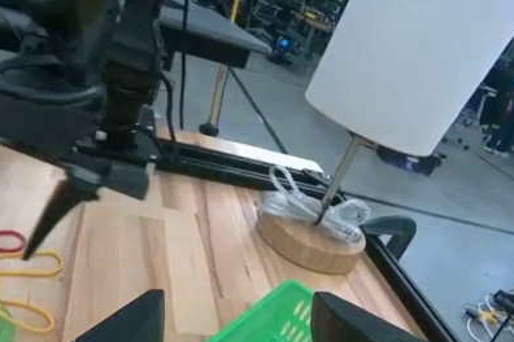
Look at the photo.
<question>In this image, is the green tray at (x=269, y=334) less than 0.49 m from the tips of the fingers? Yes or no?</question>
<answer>Yes</answer>
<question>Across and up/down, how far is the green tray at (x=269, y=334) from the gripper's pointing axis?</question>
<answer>Right 0.044 m / down 0.164 m</answer>
